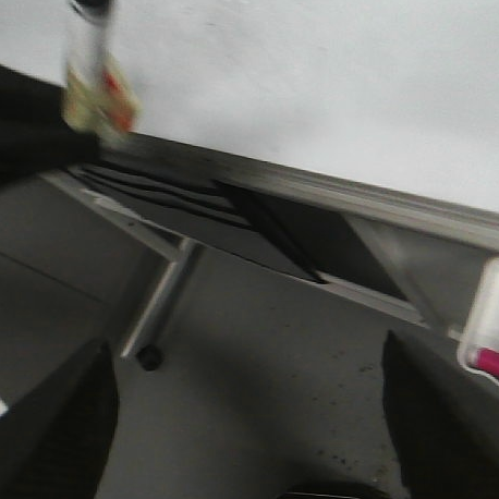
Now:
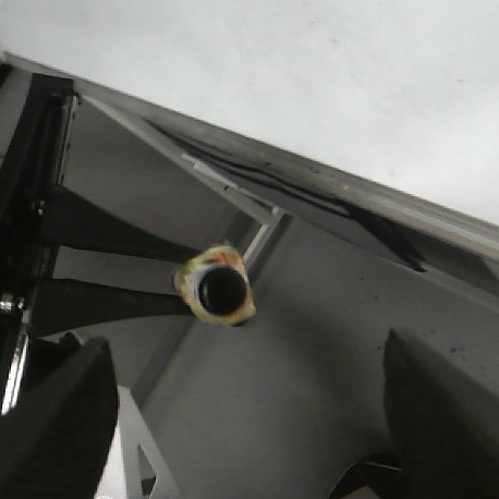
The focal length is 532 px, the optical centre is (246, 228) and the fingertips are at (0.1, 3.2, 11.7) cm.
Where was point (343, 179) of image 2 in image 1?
[233, 162]
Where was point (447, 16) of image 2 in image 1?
out of view
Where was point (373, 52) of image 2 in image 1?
[247, 32]
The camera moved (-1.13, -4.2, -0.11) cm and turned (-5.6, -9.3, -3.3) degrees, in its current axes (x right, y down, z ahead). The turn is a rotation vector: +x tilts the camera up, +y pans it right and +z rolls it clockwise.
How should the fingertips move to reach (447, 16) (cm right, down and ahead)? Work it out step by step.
Same point in image 1: out of view, so can't triangulate
Depth ≈ 23.4 cm
Right of the camera ≈ 8.7 cm
Down from the camera ≈ -9.2 cm
From the fingertips = (right, down, depth) - fingertips = (8.7, -9.2, 23.4) - (0.1, 3.2, 11.7) = (8.6, -12.4, 11.7) cm
Is that point where the fingertips would close? no
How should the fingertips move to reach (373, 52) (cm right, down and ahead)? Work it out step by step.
Same point in image 1: (247, 32)
Lens distortion: small
Corrected for the turn = (247, 32) rotated by (5.6, 9.3, 3.3) degrees = (350, -30)
Disparity in y = -30 - 52 = -82 px
Pixels from centre = -30 - 228 = -258 px
Depth = (focal length × move down - pixels from centre × move ahead) / disparity = (532 × (-4.2) - (-258) × (-0.11)) / (-82) = (-2234.4 - 28.38) / (-82) = -2262.78 / (-82) = 27.6 cm
Right of the camera ≈ 6.5 cm
Down from the camera ≈ -9.0 cm
From the fingertips = (right, down, depth) - fingertips = (6.5, -9.0, 27.6) - (0.1, 3.2, 11.7) = (6.4, -12.2, 15.9) cm
Is that point where the fingertips would close? no
